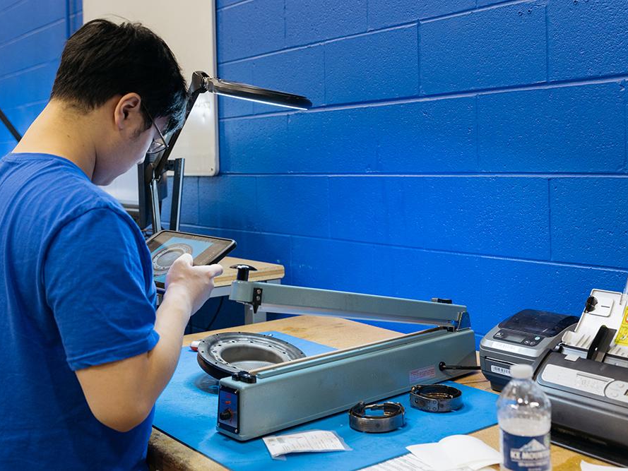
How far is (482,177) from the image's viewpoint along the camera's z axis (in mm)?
1785

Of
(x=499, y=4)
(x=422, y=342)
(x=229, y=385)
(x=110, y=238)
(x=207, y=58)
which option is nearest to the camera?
(x=110, y=238)

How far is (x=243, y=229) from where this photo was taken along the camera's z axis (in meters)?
2.69

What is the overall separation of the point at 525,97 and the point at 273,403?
1.05 metres

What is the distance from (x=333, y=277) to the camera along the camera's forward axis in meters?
2.28

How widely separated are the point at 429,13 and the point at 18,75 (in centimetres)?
330

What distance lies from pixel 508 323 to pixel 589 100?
23.7 inches

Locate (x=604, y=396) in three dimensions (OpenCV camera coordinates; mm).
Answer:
(478, 265, 1042)

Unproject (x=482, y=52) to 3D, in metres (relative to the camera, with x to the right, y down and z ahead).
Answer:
(0.47, -0.51, 1.76)

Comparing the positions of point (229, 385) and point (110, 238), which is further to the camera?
point (229, 385)

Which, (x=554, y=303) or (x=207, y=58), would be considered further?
(x=207, y=58)

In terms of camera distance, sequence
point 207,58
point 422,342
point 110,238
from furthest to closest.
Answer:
point 207,58 → point 422,342 → point 110,238

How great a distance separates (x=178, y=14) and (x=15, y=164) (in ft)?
7.13

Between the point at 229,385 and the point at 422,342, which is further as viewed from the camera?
the point at 422,342

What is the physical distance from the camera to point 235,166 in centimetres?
270

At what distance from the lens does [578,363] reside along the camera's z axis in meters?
1.14

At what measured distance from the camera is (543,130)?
164 centimetres

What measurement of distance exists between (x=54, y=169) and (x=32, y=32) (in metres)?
3.62

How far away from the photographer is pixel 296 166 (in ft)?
7.85

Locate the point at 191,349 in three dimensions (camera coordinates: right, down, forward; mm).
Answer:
(-338, 315, 1761)

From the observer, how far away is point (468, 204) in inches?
71.8

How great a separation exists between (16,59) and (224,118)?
2.27 metres

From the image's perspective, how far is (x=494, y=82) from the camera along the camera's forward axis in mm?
1737
